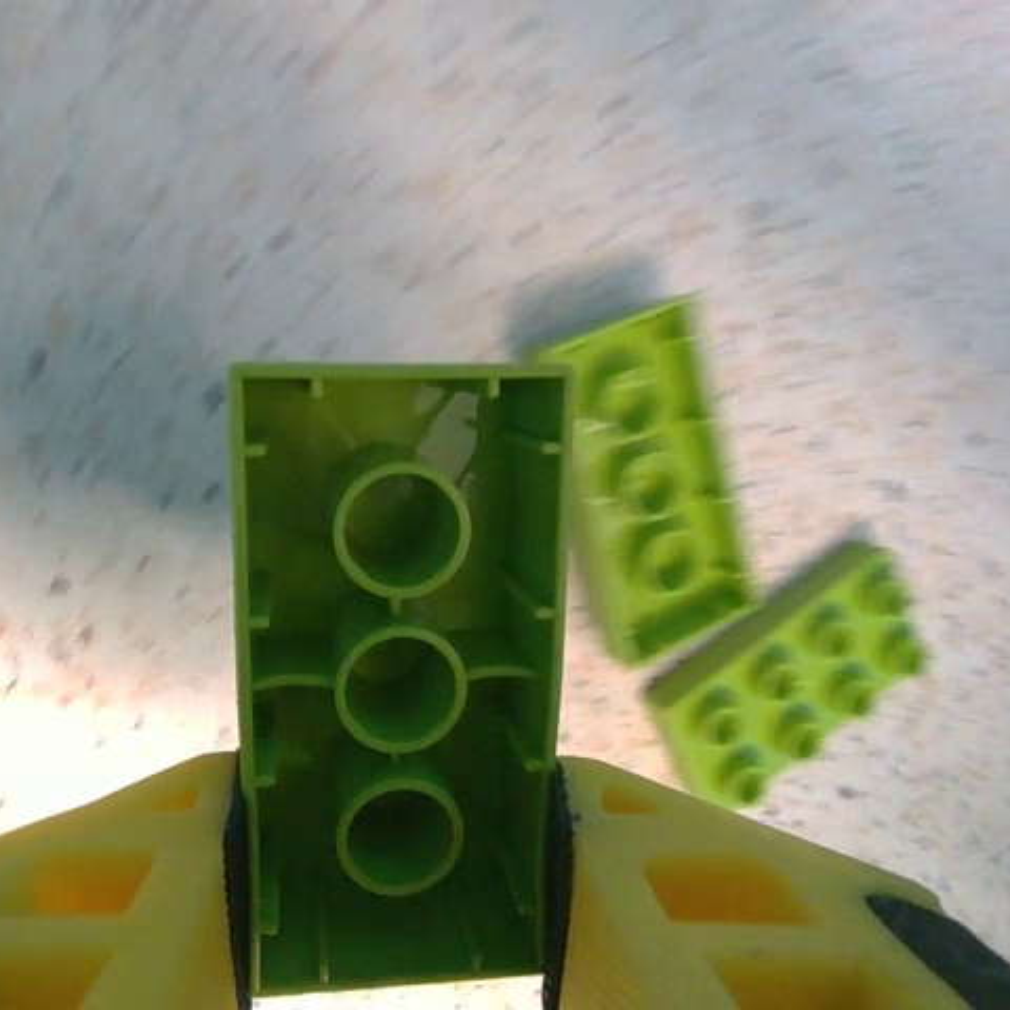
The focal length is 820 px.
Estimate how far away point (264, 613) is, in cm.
8.2
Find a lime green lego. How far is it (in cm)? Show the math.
Pixel: (750, 705)
Edges: (676, 763), (908, 593)
Size in pixels = sqrt((908 - 676)^2 + (763 - 593)^2) = 288 px
Physical size ≈ 6.4 cm
Distance = focal length * physical size / size in pixels = 820 * 6.4 / 288 = 18.2 cm
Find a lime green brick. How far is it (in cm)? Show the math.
Pixel: (655, 524)
Edges: (611, 325), (681, 643)
Size in pixels = sqrt((681 - 611)^2 + (643 - 325)^2) = 326 px
Physical size ≈ 6.4 cm
Distance = focal length * physical size / size in pixels = 820 * 6.4 / 326 = 16.1 cm
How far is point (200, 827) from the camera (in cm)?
7.3
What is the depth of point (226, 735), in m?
0.146
